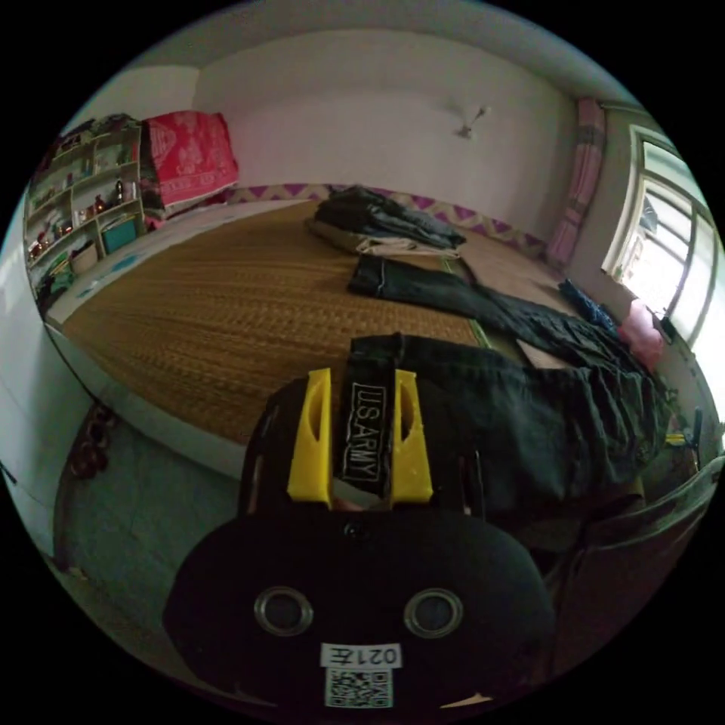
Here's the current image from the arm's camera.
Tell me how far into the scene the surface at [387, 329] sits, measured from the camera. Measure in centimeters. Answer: 31.5 centimetres
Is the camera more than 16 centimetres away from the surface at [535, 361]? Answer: Yes
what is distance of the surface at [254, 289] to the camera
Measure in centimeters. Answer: 36.6 centimetres
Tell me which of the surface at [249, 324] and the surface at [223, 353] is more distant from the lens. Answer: The surface at [249, 324]
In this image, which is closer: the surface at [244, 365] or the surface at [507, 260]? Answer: The surface at [244, 365]
